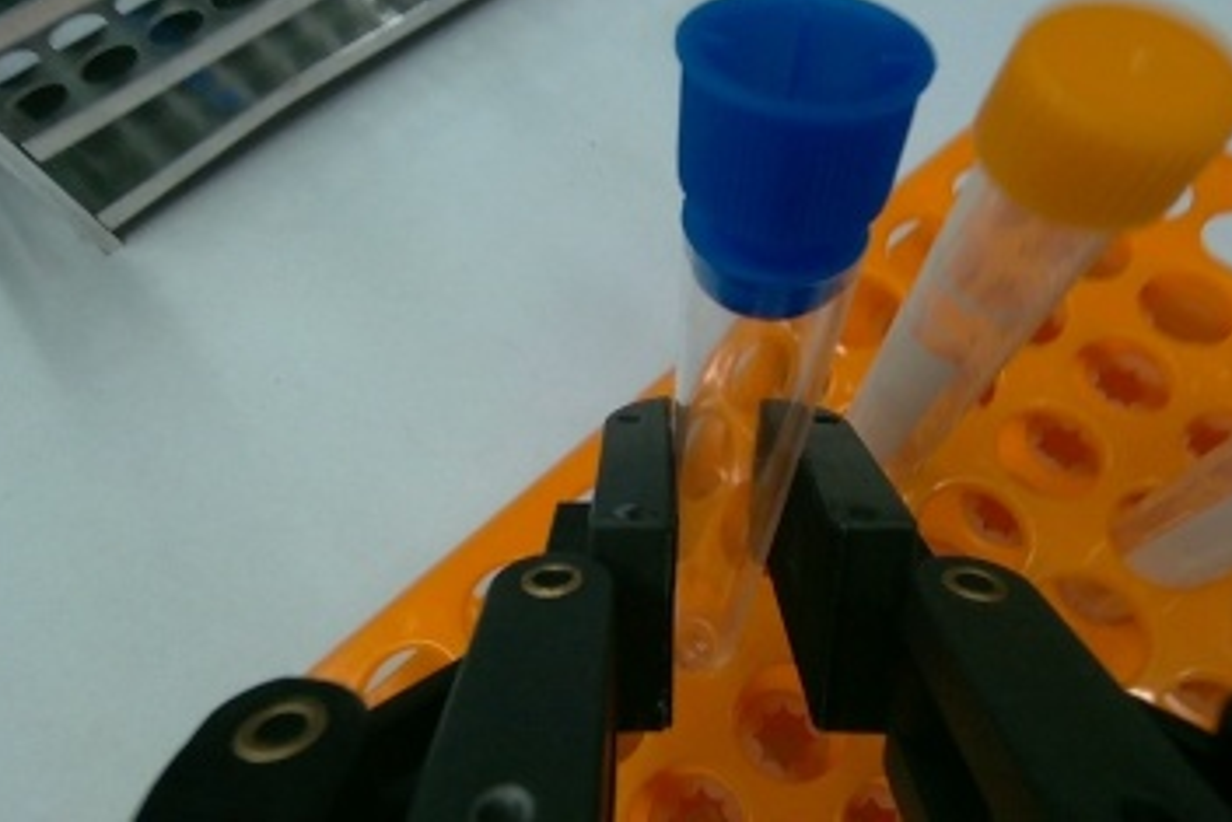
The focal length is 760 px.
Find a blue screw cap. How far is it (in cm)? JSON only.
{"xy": [789, 229], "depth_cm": 4.4}
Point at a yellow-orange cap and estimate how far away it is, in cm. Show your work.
Pixel: (1076, 194)
Opposite edges: (1004, 64), (1205, 164)
Apparent span = √((1205 − 1004)² + (164 − 64)²) = 225 px
Real span ≈ 1.9 cm
Depth = focal length × real span ÷ apparent span = 760 × 1.9 ÷ 225 = 6.4 cm
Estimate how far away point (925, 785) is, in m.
0.067
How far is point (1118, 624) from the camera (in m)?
0.123
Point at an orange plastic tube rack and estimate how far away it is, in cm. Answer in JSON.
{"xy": [1111, 386], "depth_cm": 14.6}
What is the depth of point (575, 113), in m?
0.264
